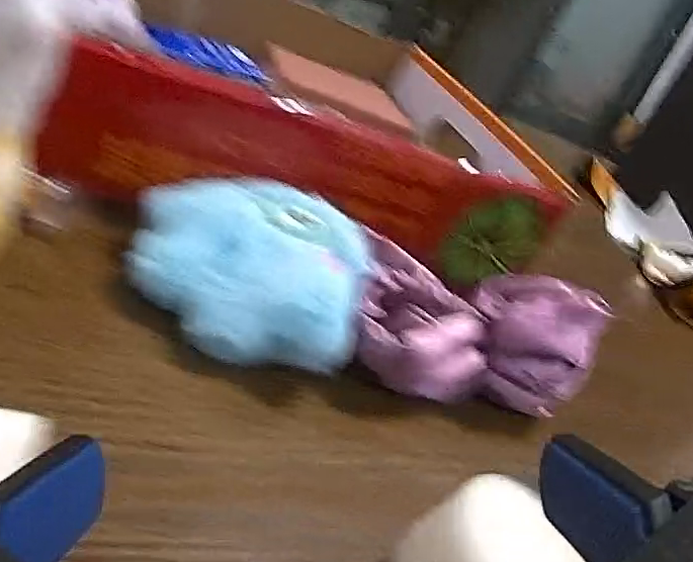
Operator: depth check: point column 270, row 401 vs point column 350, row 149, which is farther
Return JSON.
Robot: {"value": "point column 350, row 149"}
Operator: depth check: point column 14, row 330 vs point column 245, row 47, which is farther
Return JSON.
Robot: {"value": "point column 245, row 47"}
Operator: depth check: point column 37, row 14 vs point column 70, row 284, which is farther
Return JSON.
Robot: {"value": "point column 70, row 284"}
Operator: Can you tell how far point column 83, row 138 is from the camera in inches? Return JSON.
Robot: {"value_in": 10.9}
